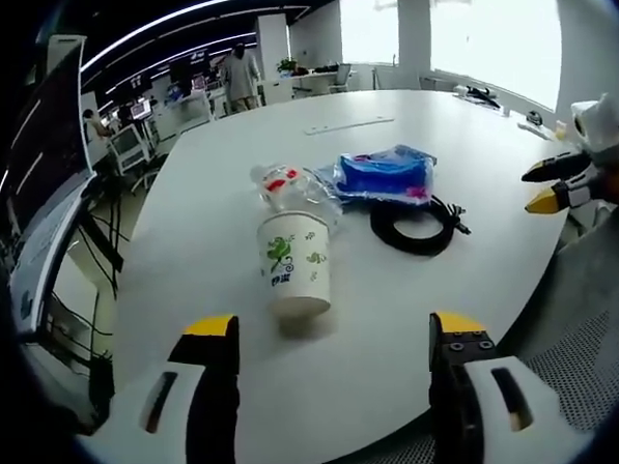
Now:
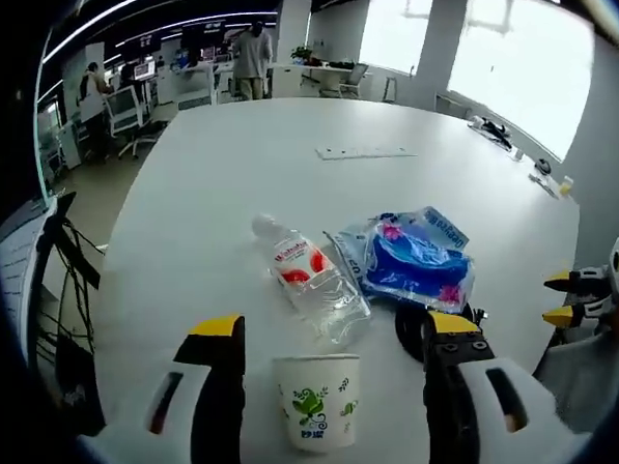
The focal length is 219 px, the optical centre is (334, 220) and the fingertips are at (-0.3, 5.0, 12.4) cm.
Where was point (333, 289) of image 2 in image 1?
[304, 186]
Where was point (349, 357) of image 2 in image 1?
[318, 220]
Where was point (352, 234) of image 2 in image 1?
[329, 170]
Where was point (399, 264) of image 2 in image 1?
[365, 175]
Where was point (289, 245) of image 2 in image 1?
[272, 170]
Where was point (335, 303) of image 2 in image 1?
[309, 199]
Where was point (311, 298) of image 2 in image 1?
[289, 197]
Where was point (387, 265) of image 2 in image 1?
[355, 178]
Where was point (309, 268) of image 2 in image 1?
[285, 177]
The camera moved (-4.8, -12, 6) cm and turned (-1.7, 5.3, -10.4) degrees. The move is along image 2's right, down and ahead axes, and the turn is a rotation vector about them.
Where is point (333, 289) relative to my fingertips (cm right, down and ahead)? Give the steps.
Match in image 1: (304, 186)
Lens distortion: small
With the camera's turn undone = (304, 186) rotated by (1.7, -5.3, 10.4) degrees = (290, 172)
Disparity in y = 172 - 289 = -117 px
Pixels from centre = 172 - 220 = -48 px
Depth = (focal length * move down - pixels from centre * move ahead) / disparity = (219 * (-12) - (-48) * 6) / (-117) = (-2628 - (-288)) / (-117) = -2340 / (-117) = 20.0 cm
Right of the camera: about -0.1 cm
Down from the camera: about 6.5 cm
From the fingertips = (right, down, depth) - fingertips = (-0.1, 6.5, 20.0) - (-0.3, 5.0, 12.4) = (0.2, 1.5, 7.6) cm
If I closed now, would that point be between the fingertips? no
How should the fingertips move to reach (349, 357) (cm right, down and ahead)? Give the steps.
Match in image 1: (318, 220)
Lens distortion: too large to triangulate
Depth by eye: about 14.7 cm
Right of the camera: about 1.2 cm
Down from the camera: about 10.7 cm
From the fingertips = (right, down, depth) - fingertips = (1.2, 10.7, 14.7) - (-0.3, 5.0, 12.4) = (1.5, 5.7, 2.3) cm
If I closed now, would that point be between the fingertips? no
